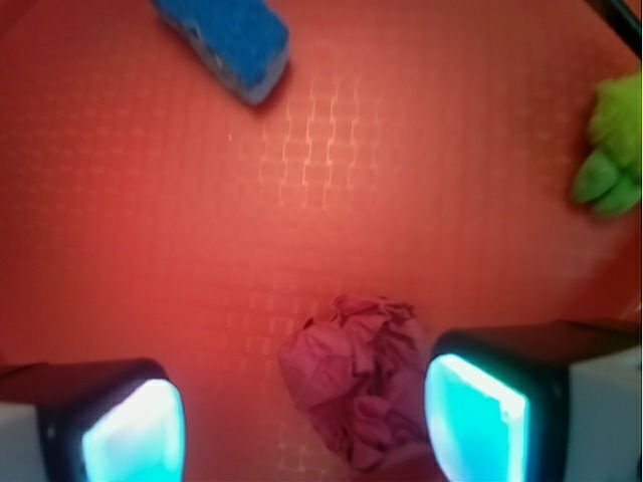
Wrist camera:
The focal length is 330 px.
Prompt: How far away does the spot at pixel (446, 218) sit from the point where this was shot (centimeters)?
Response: 11.9 cm.

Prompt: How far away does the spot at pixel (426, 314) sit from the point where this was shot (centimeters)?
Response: 11.7 cm.

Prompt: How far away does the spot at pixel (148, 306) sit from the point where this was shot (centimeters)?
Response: 12.6 cm.

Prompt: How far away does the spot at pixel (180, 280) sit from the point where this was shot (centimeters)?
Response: 12.6 cm.

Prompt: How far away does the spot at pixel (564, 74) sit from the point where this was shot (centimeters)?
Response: 11.8 cm.

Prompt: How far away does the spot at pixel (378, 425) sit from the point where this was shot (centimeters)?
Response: 7.8 cm.

